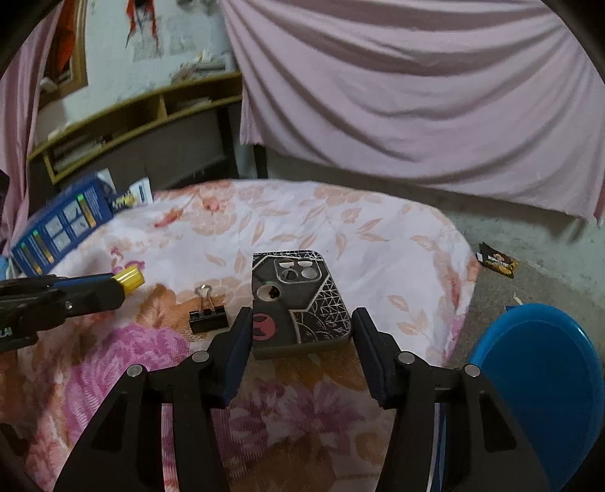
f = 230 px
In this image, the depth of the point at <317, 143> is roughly 0.923 m.
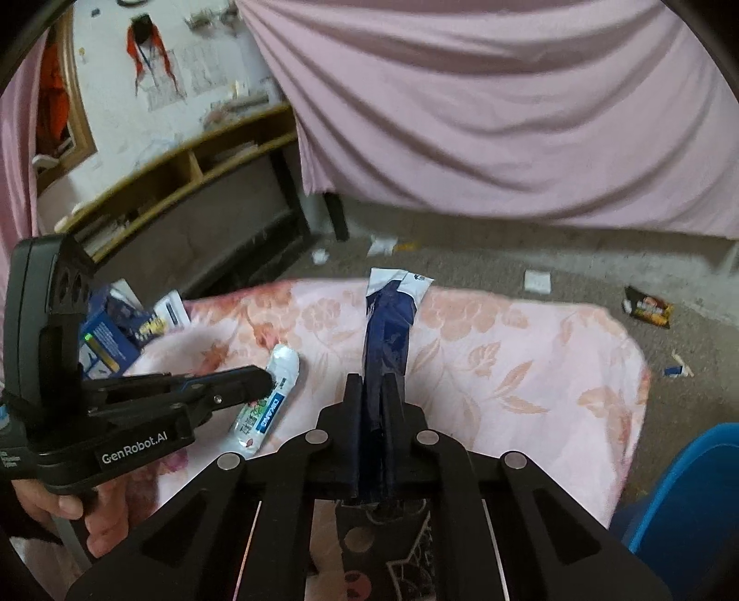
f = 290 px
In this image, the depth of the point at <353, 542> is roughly 0.094 m.
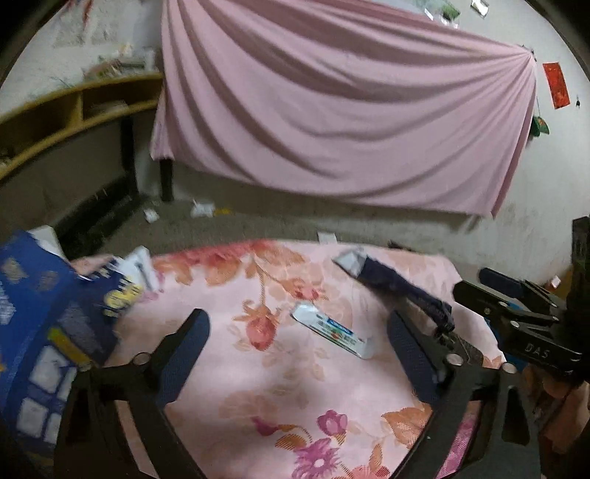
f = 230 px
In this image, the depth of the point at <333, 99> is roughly 0.741 m.
